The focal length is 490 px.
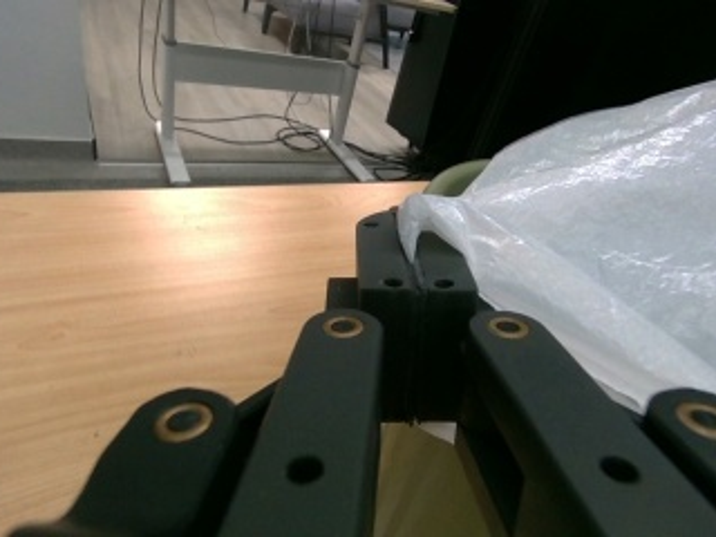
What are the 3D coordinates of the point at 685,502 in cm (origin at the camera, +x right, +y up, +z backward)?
(3.1, -2.2, -4.5)

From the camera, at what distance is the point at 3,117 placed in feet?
4.895

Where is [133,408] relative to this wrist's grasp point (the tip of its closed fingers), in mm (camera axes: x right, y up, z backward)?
(-153, -96, -210)

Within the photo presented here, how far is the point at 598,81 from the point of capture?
1451mm

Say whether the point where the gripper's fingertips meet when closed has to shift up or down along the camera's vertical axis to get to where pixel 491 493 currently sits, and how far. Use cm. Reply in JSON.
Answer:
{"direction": "down", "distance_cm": 3.7}

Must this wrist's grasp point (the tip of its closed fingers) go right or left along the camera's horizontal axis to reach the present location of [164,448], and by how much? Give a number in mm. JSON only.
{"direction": "left", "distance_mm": 29}

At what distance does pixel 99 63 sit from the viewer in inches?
93.49

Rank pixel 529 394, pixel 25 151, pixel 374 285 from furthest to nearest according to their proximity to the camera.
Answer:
pixel 25 151 > pixel 374 285 > pixel 529 394

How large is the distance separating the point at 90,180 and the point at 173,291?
1.401m

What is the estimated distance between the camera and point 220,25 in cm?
344.6

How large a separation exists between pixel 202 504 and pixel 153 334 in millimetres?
351

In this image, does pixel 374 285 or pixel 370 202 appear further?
pixel 370 202

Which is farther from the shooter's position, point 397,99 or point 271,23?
point 271,23

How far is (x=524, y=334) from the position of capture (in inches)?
2.97

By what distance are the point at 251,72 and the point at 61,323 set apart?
1.735 meters

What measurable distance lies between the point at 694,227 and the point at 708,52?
135.1cm

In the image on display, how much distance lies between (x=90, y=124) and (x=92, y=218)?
4.618ft

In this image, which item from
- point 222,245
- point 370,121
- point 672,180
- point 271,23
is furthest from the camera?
point 271,23

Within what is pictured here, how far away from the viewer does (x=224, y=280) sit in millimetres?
436

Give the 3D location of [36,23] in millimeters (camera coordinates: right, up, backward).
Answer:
(-915, 699, -1395)

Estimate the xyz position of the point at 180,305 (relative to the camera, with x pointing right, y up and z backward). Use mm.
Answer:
(-145, -30, -400)

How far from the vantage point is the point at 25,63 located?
143.8cm

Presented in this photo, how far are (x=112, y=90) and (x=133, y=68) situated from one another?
334mm

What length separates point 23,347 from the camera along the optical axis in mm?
334

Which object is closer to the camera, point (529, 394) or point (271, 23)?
point (529, 394)

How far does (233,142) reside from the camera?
2.072 m

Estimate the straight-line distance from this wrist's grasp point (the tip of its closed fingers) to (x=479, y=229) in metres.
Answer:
0.027
